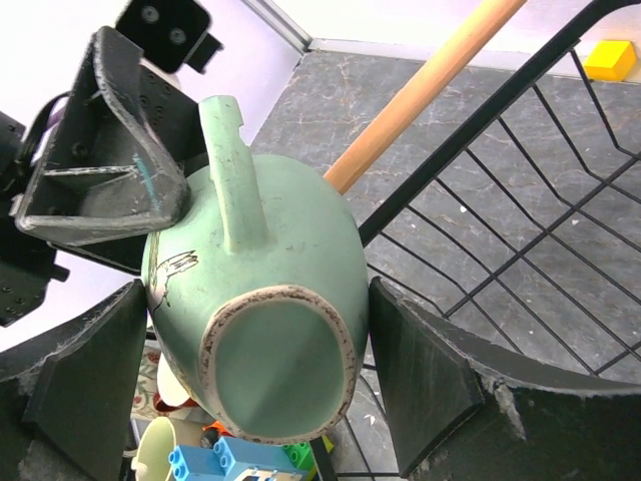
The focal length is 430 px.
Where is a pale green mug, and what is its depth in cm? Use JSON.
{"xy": [254, 268], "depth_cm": 11.0}
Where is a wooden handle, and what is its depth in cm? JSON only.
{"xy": [394, 127], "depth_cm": 26.6}
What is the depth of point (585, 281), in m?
0.323
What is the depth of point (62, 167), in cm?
17.7
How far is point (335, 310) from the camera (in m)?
0.111
